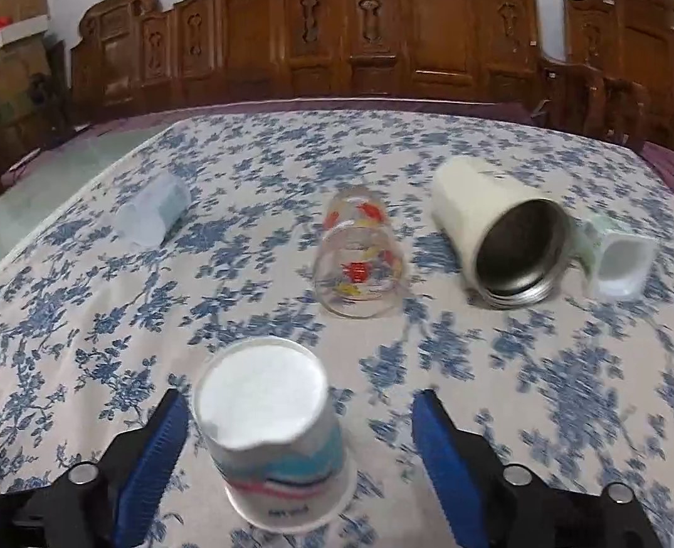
Question: camera to the surface at x=162, y=218 distance pls
Don't use digits.
Answer: Three hundred sixty-seven millimetres.

Question: Give the depth of the white paper cup @ x=278, y=441 relative to the camera. Don't use digits.
Answer: One hundred twenty-one millimetres.

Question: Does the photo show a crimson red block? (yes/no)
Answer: No.

